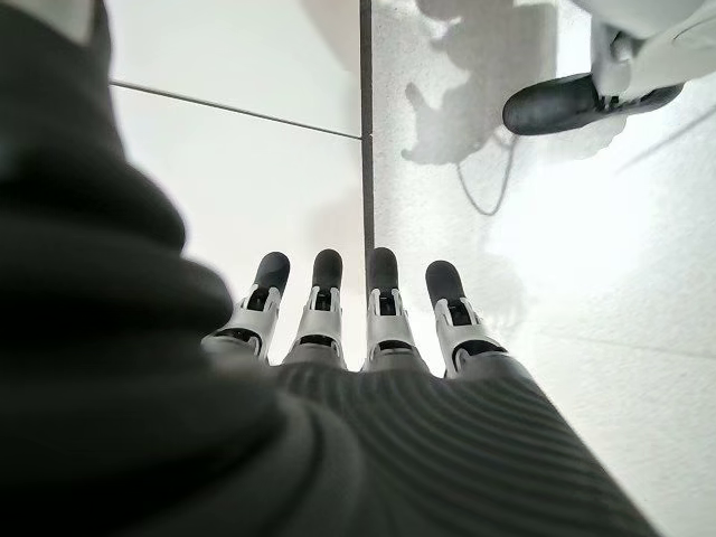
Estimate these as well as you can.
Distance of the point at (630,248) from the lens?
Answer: 40 cm
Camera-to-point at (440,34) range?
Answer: 46 cm
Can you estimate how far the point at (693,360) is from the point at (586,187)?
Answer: 25 cm
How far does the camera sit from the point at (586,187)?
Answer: 41 cm
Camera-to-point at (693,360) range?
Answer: 39 cm
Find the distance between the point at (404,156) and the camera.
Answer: 52 cm
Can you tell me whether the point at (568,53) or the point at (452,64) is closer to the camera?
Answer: the point at (568,53)
